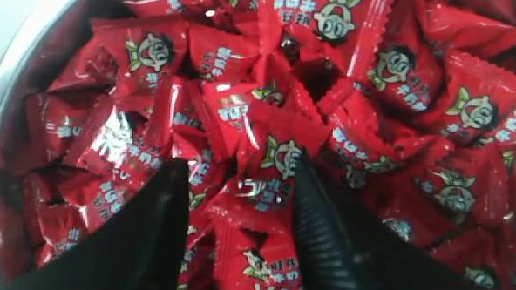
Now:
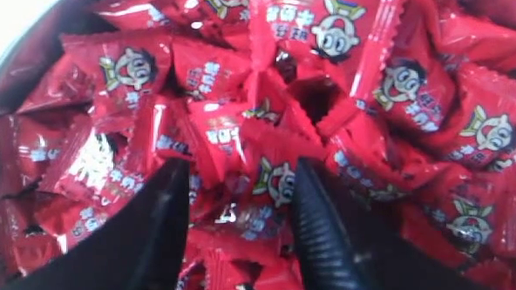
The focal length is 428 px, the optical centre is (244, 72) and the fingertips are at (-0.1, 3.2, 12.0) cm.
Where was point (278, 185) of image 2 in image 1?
[284, 160]
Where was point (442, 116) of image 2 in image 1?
[430, 97]
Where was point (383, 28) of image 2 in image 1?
[377, 15]
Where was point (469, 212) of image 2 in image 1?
[454, 183]
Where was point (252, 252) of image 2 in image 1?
[259, 223]
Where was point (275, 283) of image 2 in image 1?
[280, 249]
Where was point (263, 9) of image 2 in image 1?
out of view
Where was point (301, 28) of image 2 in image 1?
[304, 14]
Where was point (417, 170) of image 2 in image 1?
[406, 142]
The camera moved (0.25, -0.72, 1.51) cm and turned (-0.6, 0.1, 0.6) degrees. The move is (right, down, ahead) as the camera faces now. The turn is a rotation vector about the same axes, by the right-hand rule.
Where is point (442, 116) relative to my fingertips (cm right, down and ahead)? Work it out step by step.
Same point in image 1: (430, 97)
Lens distortion: small
Without the rotation = (430, 97) rotated by (0.6, -0.1, -0.6) degrees = (429, 91)
Shift in y = 91 − 116 = -25 px
Pixels from centre = 91 − 72 = 19 px
Depth = (focal length × move down − pixels from centre × move ahead) / shift = (428 × (-0.72) − 19 × 1.51) / (-25) = (-308.16 − 28.69) / (-25) = -336.85 / (-25) = 13.5 cm
Right of the camera = (x − centre x) × depth / focal length = (442 − 244) × 13.5 / 428 = 6.2 cm
Down from the camera = (y − centre y) × depth / focal length = (116 − 72) × 13.5 / 428 = 1.4 cm
Offset = (right, down, depth) − fingertips = (6.2, 1.4, 13.5) − (-0.1, 3.2, 12.0) = (6.3, -1.8, 1.5) cm
Between the fingers? no
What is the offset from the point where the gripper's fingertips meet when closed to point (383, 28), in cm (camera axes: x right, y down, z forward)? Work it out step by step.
Same point in image 1: (377, 15)
Lens distortion: small
Without the rotation = (377, 15) rotated by (0.6, -0.1, -0.6) degrees = (376, 9)
Shift in y = 9 − 28 = -19 px
Pixels from centre = 9 − 72 = -63 px
Depth = (focal length × move down − pixels from centre × move ahead) / shift = (428 × (-0.72) − (-63) × 1.51) / (-19) = (-308.16 − (-95.13)) / (-19) = -213.03 / (-19) = 11.2 cm
Right of the camera = (x − centre x) × depth / focal length = (383 − 244) × 11.2 / 428 = 3.6 cm
Down from the camera = (y − centre y) × depth / focal length = (28 − 72) × 11.2 / 428 = -1.2 cm
Offset = (right, down, depth) − fingertips = (3.6, -1.2, 11.2) − (-0.1, 3.2, 12.0) = (3.7, -4.4, -0.8) cm
Between the fingers? no
